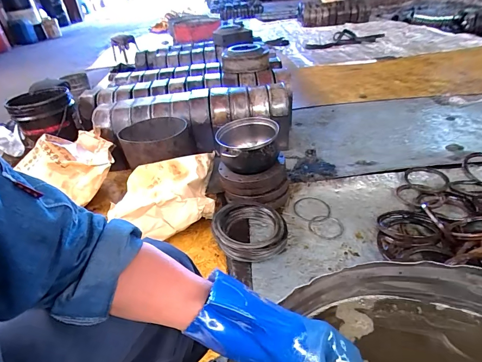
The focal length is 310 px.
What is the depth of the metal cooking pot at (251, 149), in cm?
113.1
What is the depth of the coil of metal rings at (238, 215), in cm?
98.5
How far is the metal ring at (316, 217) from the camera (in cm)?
112.0
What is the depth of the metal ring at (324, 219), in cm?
104.7
